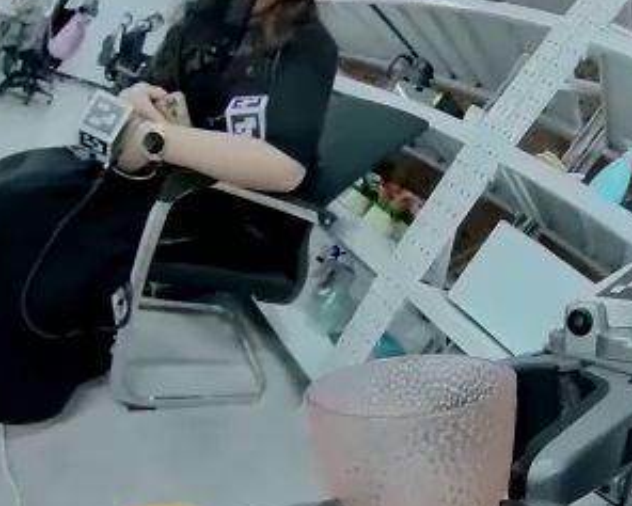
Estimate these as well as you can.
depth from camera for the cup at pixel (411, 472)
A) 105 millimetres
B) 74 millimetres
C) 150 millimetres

B

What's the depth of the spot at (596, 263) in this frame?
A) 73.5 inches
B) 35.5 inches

B

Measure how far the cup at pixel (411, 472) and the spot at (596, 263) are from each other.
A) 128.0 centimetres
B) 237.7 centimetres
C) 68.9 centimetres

A

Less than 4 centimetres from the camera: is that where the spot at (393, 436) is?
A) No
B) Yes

A

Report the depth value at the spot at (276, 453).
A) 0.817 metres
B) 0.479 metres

A

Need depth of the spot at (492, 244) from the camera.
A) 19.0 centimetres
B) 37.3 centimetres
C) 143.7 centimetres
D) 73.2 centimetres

D

